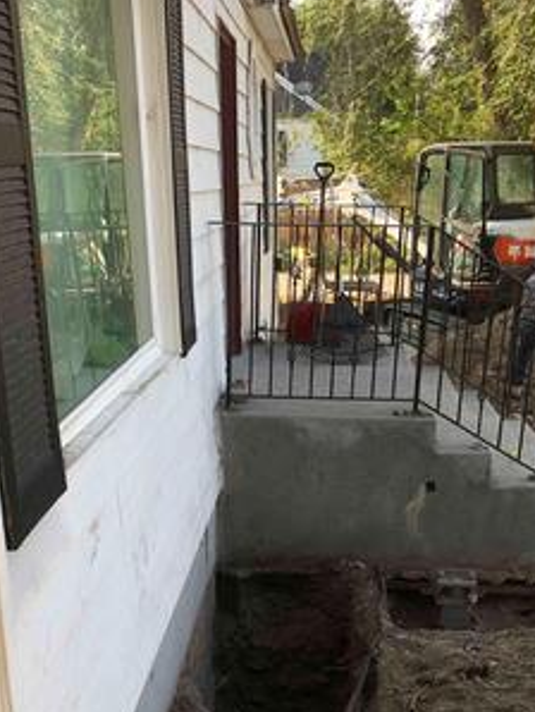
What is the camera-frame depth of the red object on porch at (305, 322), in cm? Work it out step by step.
Edges: (304, 299), (304, 345)
Real span across the line of sight ≈ 37.5 cm
Span in the image = 345 - 299 = 46 px
Focal length ≈ 910 px
Depth = focal length × real span / span in the image = 910 × 37.5 / 46 = 741.8 cm
